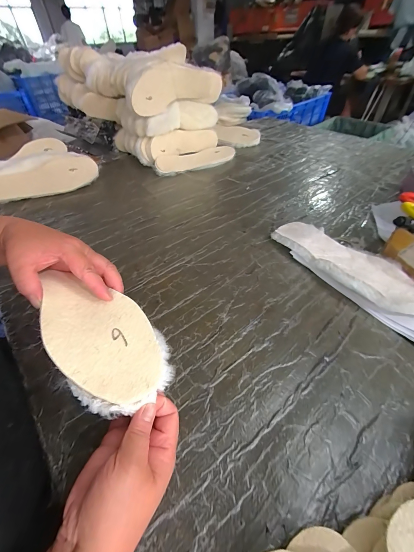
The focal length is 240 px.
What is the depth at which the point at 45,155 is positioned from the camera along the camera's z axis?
686mm

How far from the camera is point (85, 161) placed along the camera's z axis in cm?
68.6

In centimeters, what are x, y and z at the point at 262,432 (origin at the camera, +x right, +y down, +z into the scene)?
(6.0, 17.0, 27.1)

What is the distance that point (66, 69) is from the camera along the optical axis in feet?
2.331

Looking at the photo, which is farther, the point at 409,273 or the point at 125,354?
the point at 409,273

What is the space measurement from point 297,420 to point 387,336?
0.618ft

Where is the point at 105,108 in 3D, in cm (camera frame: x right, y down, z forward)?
(-32.9, -54.5, 76.2)

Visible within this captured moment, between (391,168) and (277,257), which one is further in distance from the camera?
(391,168)

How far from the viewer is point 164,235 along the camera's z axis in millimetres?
531

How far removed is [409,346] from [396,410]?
0.330ft

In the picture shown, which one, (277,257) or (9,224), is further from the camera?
(277,257)

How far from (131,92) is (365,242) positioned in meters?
0.639

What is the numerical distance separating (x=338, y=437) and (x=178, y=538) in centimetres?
18.0

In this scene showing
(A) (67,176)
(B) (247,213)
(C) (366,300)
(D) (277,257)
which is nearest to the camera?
(C) (366,300)

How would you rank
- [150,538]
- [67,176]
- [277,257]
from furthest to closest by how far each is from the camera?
[67,176] > [277,257] > [150,538]

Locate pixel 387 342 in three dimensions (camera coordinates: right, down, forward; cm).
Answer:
(25.2, 9.2, 34.5)

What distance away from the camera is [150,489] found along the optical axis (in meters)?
0.194

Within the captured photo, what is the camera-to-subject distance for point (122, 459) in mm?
194

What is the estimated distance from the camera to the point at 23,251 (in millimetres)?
267

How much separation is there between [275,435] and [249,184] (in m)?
0.618

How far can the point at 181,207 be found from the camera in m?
0.606

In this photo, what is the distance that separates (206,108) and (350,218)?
55.4cm

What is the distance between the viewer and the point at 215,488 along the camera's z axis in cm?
23.9
